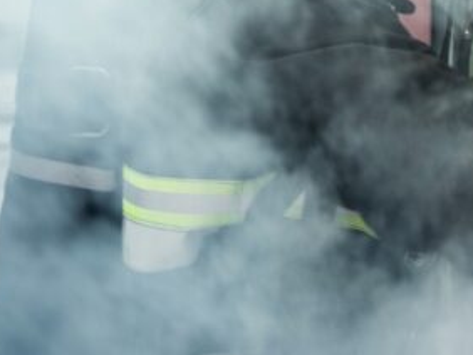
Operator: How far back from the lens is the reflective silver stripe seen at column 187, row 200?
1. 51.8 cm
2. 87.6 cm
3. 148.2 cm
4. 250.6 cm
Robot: 3
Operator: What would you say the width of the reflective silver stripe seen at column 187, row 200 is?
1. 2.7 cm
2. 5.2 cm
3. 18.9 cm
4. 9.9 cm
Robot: 2
